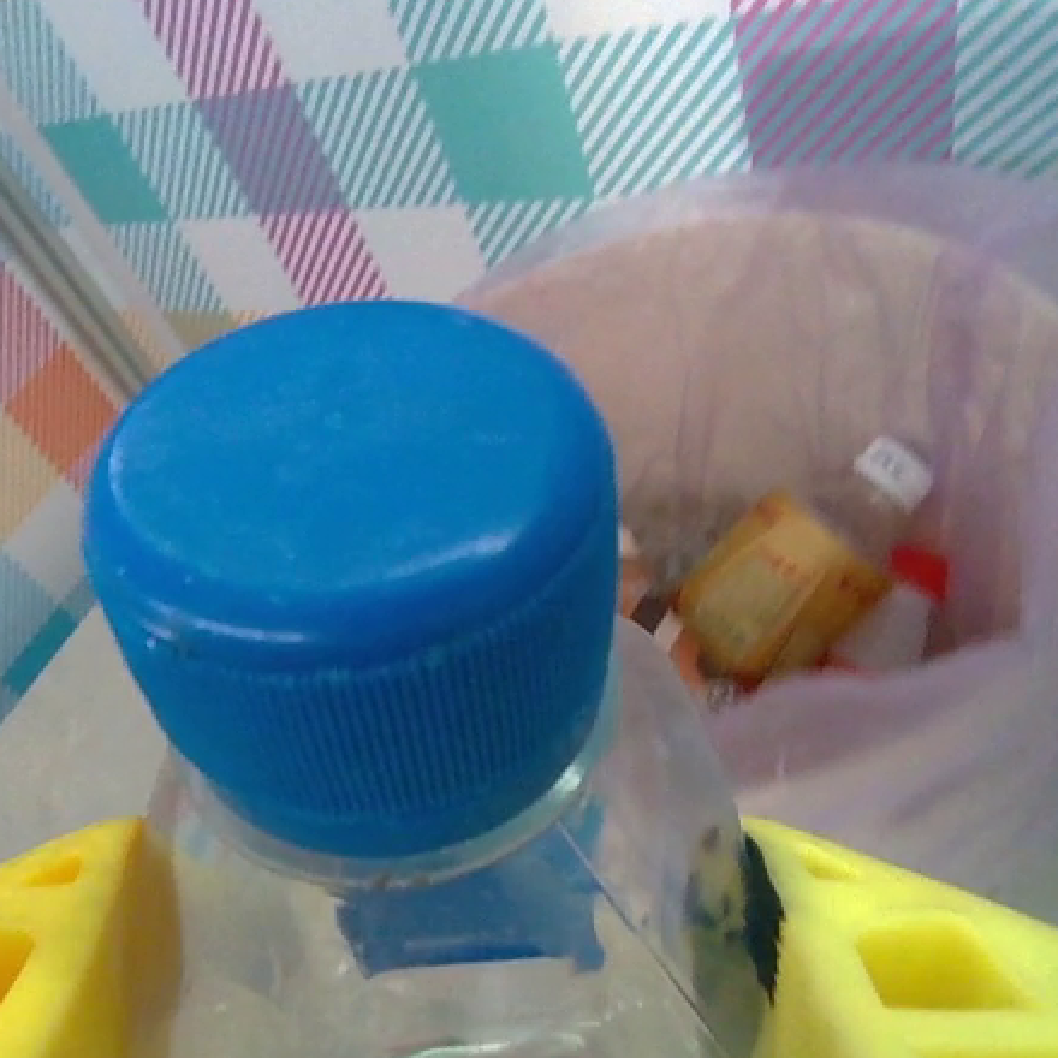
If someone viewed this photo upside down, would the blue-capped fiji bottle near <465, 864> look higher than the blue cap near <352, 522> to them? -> yes
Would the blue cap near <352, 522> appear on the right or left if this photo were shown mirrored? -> right
